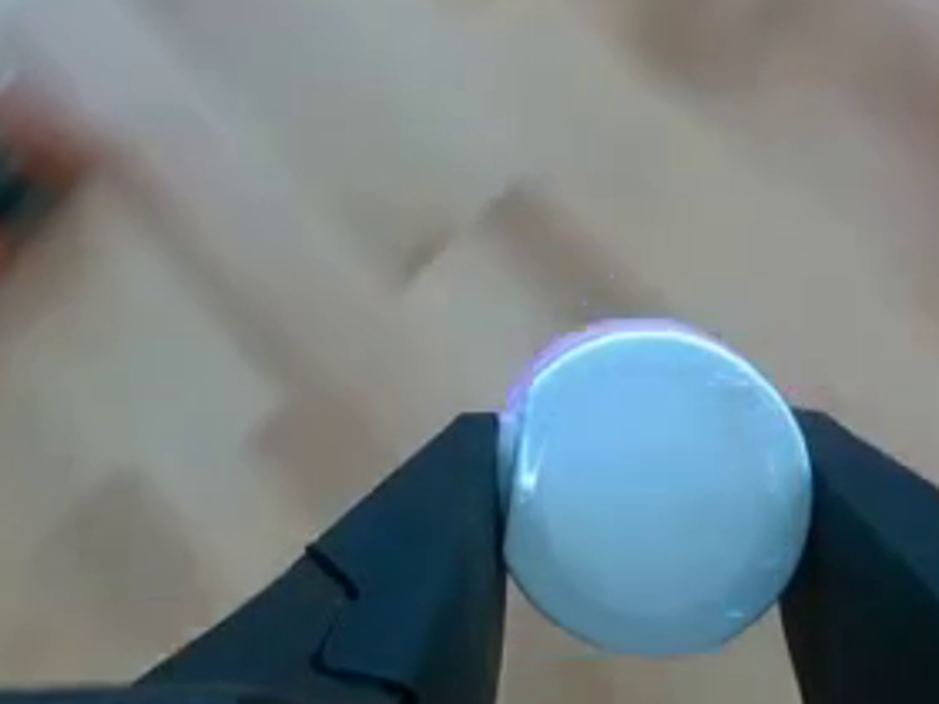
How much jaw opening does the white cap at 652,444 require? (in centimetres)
about 2.6cm
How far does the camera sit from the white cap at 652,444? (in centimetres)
about 9.0cm
